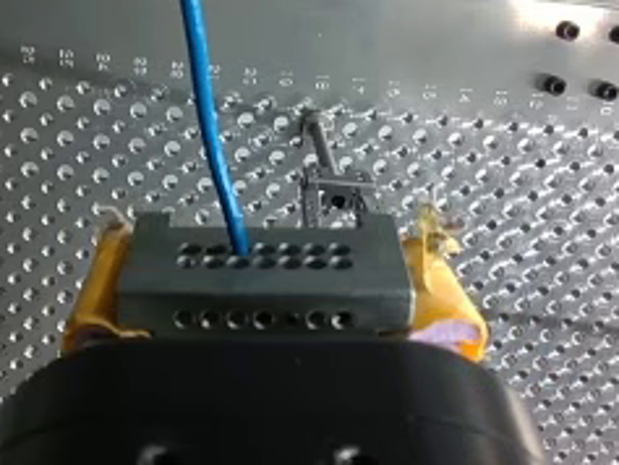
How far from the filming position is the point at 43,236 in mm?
454

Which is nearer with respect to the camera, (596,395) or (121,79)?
(121,79)

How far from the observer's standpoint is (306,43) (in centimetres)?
42.1

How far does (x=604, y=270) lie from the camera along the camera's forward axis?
48.9 cm

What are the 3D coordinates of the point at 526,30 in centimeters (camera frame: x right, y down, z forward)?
(11.6, -10.9, 42.7)

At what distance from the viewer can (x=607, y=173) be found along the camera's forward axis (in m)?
0.464

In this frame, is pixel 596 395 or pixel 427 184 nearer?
pixel 427 184

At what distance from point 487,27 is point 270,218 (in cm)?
16.0

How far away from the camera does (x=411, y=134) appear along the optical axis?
1.464 feet

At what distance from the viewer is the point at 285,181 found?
45.2 cm

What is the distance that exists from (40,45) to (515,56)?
0.257 meters

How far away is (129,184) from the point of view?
44.6 cm

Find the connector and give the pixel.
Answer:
(257, 275)

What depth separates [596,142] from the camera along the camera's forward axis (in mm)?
456

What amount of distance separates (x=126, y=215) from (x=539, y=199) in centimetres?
24.2

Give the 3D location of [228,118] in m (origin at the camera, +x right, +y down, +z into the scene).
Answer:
(-0.045, -0.064, 0.435)

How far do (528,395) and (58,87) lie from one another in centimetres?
35.0
